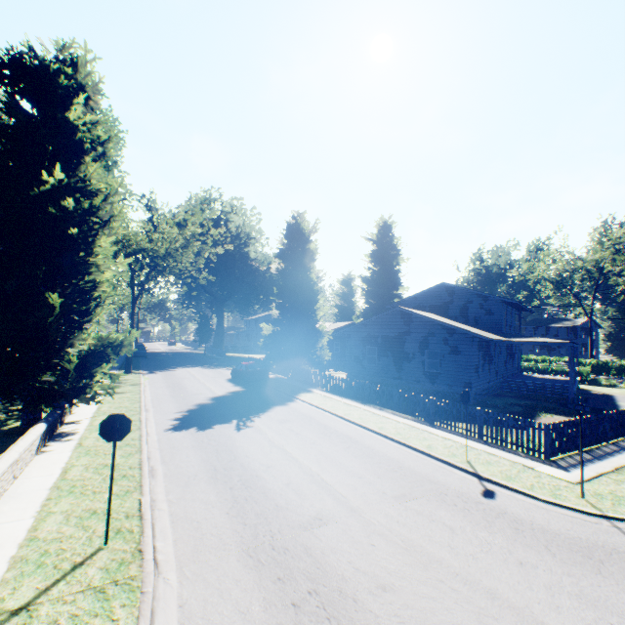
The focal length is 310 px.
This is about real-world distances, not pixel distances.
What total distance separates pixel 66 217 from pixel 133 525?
10666 mm

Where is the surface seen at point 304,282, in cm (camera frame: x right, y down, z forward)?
(-75, -270, 2836)

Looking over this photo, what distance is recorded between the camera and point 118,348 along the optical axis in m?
14.0

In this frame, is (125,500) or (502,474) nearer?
(125,500)

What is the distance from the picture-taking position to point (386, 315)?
82.8 ft

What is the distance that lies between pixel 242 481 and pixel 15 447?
595 centimetres

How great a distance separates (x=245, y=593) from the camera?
4.86 m

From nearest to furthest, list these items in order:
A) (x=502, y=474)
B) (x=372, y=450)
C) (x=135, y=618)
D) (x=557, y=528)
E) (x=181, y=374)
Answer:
(x=135, y=618)
(x=557, y=528)
(x=502, y=474)
(x=372, y=450)
(x=181, y=374)

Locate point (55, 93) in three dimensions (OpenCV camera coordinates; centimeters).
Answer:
(-1020, -869, 1238)

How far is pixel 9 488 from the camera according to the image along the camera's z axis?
7.52 meters

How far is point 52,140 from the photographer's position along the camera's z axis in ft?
40.4

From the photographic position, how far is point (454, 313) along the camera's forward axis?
3134cm

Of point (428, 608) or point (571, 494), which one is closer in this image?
point (428, 608)

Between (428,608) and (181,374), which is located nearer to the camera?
(428,608)

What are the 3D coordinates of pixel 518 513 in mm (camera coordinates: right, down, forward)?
(4913, 4796, 7469)

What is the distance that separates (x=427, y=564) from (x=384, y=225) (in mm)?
51817

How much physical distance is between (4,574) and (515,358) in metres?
38.7

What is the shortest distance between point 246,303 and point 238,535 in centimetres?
5629

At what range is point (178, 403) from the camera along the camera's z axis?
17.6m

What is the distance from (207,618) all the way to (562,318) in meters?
89.0

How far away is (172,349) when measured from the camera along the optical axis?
245ft

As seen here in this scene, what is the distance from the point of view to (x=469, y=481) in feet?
30.0

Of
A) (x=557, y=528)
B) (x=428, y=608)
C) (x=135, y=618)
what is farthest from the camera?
(x=557, y=528)
